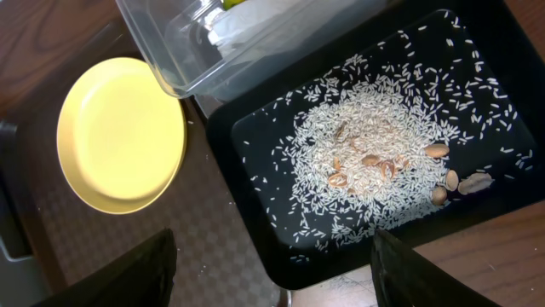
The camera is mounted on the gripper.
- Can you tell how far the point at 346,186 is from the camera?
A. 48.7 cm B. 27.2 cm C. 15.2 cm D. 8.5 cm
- B.
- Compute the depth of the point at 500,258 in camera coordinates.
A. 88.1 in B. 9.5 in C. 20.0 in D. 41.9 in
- B.
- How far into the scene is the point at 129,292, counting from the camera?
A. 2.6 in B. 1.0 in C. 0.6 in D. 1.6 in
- A.
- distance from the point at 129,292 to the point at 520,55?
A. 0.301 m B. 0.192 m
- A.
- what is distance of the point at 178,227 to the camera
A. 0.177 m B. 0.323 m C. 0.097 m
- B.
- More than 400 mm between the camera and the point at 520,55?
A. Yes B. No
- B.
